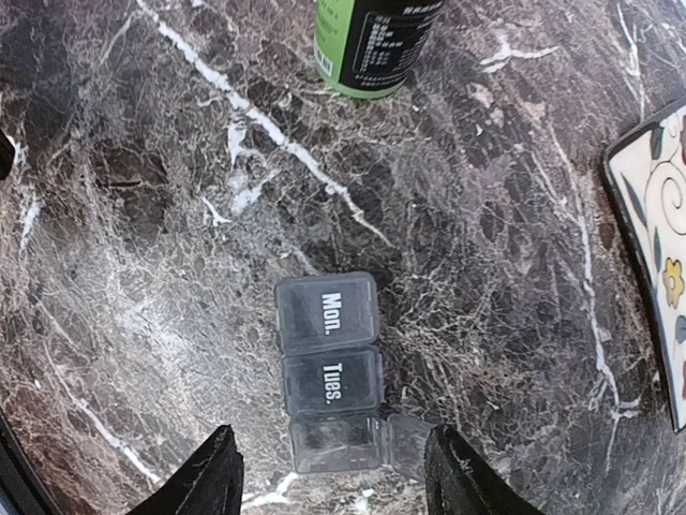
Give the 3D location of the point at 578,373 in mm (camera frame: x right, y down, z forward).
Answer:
(140, 66, 171)

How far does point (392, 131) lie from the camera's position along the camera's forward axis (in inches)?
6.64

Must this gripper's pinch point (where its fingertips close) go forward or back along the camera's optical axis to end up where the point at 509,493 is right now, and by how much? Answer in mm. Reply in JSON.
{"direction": "back", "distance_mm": 36}

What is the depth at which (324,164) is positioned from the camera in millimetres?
165

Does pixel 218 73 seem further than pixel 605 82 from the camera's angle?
No

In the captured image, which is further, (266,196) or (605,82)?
(605,82)

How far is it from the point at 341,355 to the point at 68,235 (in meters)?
0.147

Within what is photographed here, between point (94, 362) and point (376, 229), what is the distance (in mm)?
153

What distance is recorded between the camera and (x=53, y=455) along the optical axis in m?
0.145

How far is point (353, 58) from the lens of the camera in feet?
0.437

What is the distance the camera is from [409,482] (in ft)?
0.526

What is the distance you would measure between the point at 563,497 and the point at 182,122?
0.309 metres

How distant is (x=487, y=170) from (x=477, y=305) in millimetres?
68

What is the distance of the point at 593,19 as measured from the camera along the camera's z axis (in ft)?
0.614

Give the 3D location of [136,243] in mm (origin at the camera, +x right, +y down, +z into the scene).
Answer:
(-92, -7, 156)

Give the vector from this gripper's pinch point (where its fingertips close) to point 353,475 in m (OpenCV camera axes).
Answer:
(0.010, 0.054, 0.065)

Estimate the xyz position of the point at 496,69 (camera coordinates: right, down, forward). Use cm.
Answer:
(9.3, -10.7, 17.6)

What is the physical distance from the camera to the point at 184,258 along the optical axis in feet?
0.518

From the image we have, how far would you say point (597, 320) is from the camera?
0.569 ft

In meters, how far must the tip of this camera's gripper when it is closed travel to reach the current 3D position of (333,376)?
0.044

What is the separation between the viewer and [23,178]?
15.2 cm

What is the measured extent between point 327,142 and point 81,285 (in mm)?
140

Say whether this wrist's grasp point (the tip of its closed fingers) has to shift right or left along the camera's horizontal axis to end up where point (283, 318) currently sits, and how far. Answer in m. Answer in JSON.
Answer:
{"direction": "left", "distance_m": 0.018}

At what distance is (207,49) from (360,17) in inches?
3.86
